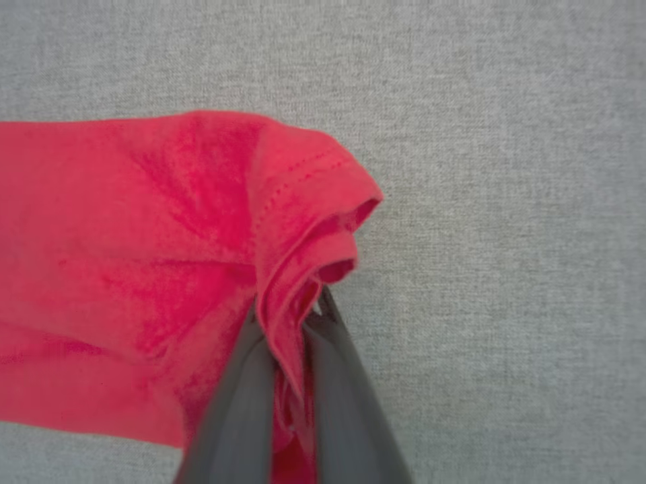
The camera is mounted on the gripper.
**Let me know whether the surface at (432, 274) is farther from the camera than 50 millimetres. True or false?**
true

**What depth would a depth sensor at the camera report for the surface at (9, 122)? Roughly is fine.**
It's about 130 millimetres away.

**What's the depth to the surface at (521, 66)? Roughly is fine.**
Approximately 133 millimetres.

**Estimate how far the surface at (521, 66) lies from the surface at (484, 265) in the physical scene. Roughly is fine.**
Approximately 78 millimetres.

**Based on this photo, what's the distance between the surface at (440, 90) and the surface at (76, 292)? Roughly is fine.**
My estimate is 168 millimetres.

